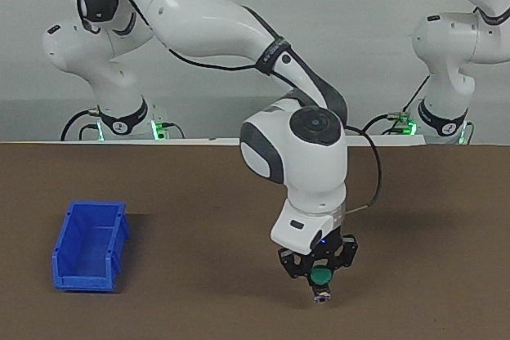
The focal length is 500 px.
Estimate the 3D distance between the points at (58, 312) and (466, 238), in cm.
84.6
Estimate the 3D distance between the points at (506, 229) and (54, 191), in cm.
101.2
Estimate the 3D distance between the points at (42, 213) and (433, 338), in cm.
86.1
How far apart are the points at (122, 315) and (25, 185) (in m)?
0.428
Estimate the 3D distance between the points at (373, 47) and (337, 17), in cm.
18.0
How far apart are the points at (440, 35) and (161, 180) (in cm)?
70.5
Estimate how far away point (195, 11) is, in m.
0.725
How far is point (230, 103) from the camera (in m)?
1.916
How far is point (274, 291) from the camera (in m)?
1.004
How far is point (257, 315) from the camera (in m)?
0.970
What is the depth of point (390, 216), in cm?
111.7
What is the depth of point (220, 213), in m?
1.113
